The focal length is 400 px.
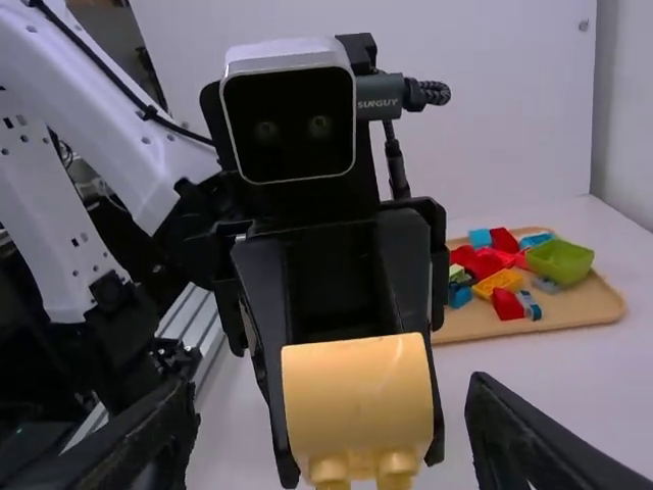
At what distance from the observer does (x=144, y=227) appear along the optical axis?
0.271m

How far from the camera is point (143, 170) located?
25.9 cm

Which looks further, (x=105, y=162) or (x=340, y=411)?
(x=105, y=162)

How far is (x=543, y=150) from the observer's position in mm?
767

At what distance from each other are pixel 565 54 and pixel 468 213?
1.068 feet

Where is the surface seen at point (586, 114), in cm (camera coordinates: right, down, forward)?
(47.8, -25.0, 73.3)

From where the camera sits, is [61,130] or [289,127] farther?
[61,130]

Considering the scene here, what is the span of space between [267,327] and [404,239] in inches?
2.38

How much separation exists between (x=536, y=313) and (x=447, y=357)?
0.419 ft

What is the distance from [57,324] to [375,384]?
38.3 cm

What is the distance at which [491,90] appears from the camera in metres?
0.727

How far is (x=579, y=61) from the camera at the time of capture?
0.695m

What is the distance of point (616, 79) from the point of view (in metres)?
0.678

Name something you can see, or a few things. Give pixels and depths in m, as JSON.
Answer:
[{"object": "yellow block", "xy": [357, 392], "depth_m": 0.090}]

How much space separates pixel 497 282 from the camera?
0.562 m

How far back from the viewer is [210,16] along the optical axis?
709 millimetres

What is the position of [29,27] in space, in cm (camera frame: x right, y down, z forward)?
(-18.8, -14.0, 25.0)

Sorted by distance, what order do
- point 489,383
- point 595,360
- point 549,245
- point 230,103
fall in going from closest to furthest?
point 489,383 < point 230,103 < point 595,360 < point 549,245
